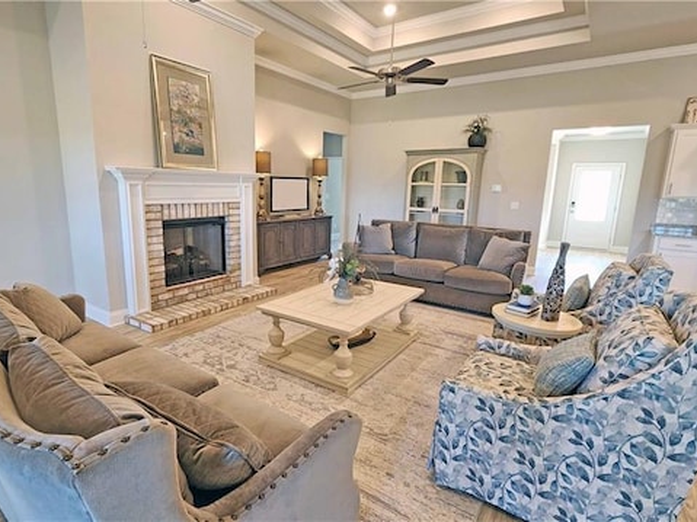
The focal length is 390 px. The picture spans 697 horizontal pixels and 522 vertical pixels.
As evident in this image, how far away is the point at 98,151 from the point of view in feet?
11.1

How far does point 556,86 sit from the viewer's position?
6004mm

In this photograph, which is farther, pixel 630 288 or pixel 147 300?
pixel 147 300

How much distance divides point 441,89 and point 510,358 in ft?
18.5

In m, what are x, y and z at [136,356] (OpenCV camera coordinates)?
(-1.15, 0.52, 2.02)

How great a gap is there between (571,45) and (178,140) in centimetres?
487

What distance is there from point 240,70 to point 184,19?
0.84 m

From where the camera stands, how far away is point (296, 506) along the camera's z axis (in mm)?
1071

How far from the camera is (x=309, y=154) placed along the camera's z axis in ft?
22.7

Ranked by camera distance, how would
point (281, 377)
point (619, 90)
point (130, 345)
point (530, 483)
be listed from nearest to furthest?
point (530, 483) < point (130, 345) < point (281, 377) < point (619, 90)

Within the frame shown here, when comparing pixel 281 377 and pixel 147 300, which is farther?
pixel 147 300

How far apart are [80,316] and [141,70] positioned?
2.48 m

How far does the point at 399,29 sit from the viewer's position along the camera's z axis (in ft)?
18.1

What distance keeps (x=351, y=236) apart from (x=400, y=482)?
6438 mm

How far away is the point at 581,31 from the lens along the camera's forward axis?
4.99 meters

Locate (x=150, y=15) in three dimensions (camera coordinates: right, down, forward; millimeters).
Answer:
(-1915, -2366, 3607)

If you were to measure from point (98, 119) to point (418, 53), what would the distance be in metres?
4.44

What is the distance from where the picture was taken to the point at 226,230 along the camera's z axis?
15.5 feet

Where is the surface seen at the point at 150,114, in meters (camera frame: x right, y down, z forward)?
(-1.99, -1.47, 3.75)

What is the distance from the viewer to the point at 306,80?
6.48 metres

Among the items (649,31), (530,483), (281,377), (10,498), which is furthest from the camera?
(649,31)

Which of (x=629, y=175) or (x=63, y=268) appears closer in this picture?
(x=63, y=268)

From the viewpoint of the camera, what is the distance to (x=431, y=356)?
133 inches
